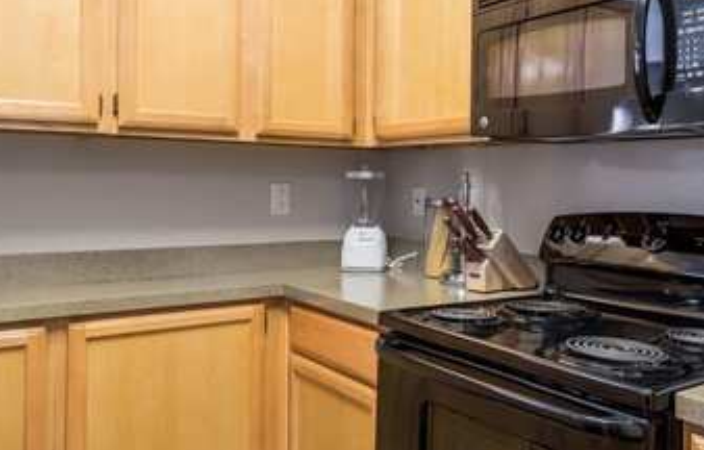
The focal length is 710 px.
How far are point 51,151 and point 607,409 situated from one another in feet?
5.97

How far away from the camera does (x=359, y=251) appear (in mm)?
2407

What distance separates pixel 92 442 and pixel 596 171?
1556 millimetres

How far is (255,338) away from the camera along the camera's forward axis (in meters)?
2.12

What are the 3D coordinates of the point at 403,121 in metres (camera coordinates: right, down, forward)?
(0.17, -0.33, 2.24)

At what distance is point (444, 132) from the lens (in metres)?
2.07

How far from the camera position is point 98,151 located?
2322mm

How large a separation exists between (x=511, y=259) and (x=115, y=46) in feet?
4.18

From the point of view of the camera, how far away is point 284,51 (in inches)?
90.0

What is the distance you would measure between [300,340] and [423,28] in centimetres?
101

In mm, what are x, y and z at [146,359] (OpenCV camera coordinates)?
(-551, 363, 1958)

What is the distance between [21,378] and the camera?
1.79 m

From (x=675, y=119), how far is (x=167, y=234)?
1.68 m

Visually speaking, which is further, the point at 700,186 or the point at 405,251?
the point at 405,251

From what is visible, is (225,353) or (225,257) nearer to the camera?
(225,353)

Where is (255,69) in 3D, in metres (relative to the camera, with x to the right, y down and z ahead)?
(-0.30, -0.49, 2.24)

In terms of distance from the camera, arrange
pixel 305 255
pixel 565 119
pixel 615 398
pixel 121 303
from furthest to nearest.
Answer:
pixel 305 255
pixel 121 303
pixel 565 119
pixel 615 398

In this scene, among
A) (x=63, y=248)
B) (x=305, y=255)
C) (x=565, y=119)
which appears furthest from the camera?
(x=305, y=255)

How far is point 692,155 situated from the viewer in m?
1.73

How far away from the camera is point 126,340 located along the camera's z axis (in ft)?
6.32

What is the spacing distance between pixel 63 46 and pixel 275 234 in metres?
1.01

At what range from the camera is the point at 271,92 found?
2267 mm

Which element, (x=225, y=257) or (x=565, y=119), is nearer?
(x=565, y=119)
